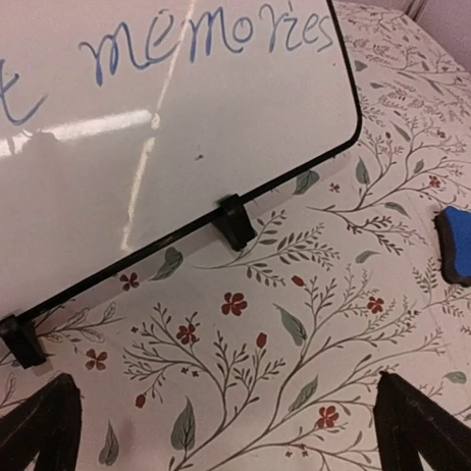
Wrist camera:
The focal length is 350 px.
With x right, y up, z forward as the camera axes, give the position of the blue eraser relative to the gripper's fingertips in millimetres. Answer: 193, 17, 146
